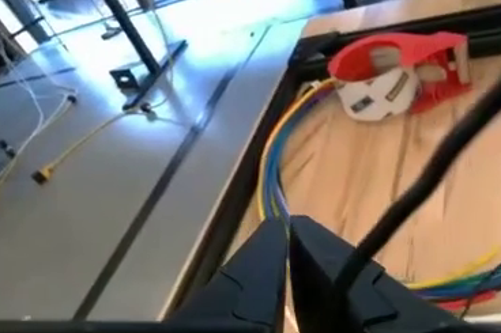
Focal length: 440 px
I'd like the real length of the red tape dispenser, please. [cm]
~12.8 cm
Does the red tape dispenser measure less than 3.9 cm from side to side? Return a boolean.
false
